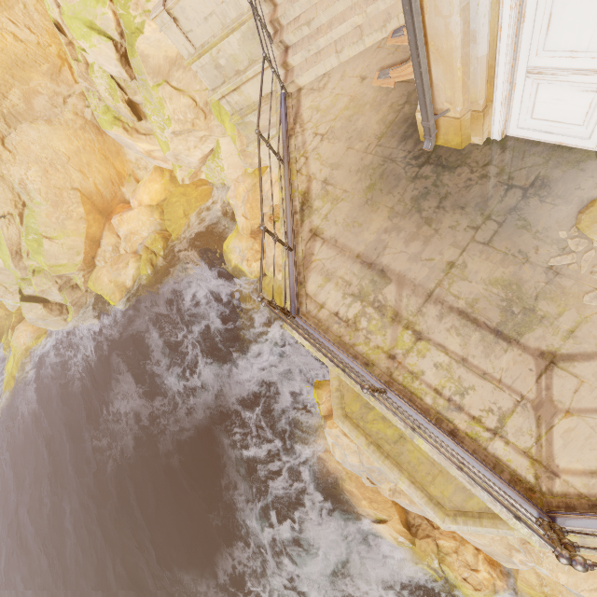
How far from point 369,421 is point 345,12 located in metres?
10.6

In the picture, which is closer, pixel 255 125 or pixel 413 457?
pixel 413 457

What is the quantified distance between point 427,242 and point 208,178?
68.2 ft

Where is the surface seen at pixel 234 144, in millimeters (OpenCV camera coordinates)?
(-3410, -8239, 15930)

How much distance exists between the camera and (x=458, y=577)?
894 cm

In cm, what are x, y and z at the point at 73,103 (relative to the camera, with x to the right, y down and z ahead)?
(-1316, -1142, 1744)

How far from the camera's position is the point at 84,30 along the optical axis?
13.3 m

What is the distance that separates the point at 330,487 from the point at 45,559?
69.9 feet

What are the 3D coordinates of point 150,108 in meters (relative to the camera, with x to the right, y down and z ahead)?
(-8.02, -10.29, 16.19)

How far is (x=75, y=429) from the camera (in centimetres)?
2211

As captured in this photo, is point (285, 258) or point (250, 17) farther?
point (250, 17)

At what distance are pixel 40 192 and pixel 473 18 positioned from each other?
79.9 feet

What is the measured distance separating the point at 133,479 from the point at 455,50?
23.0 m

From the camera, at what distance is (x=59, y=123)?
58.0 ft

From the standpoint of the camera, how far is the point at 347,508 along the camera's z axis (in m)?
11.5

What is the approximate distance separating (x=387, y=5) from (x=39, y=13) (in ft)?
59.3

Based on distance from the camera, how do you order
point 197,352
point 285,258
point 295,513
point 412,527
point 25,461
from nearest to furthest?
point 285,258 → point 412,527 → point 295,513 → point 197,352 → point 25,461

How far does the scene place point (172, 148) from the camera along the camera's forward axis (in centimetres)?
1783

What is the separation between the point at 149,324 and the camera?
71.2 feet

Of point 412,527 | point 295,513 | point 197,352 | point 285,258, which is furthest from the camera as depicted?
point 197,352

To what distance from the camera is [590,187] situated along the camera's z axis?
3.75m

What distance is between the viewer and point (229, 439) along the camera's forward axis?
15.5 meters

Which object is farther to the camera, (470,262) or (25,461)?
(25,461)
